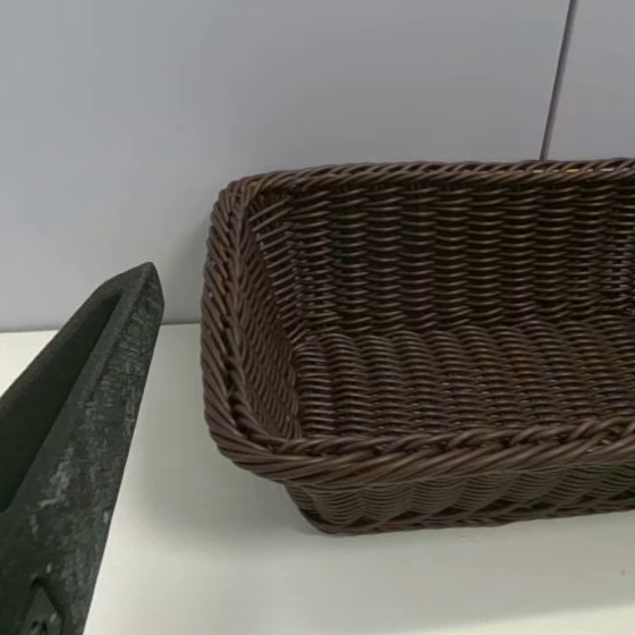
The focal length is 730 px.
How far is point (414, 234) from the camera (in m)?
0.415
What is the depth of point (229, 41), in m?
0.361
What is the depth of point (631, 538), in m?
0.351
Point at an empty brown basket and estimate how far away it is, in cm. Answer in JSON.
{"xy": [489, 447], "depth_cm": 27.0}
